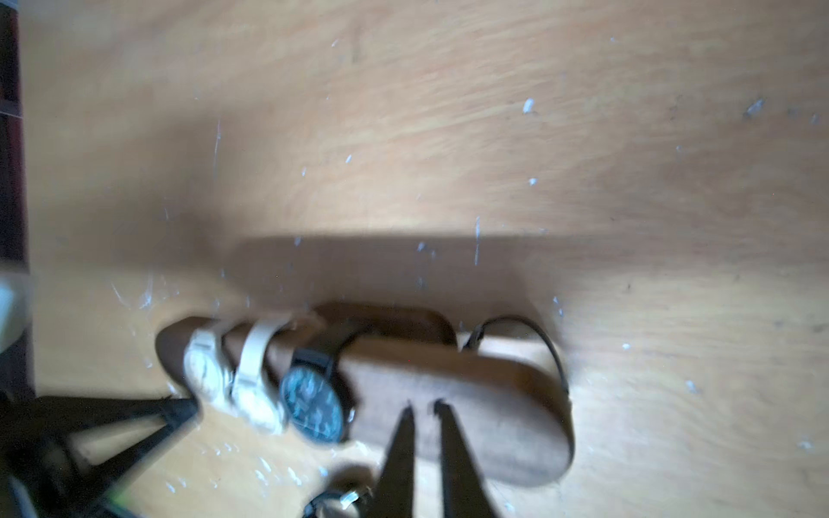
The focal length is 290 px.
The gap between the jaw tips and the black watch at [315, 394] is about six centimetres.
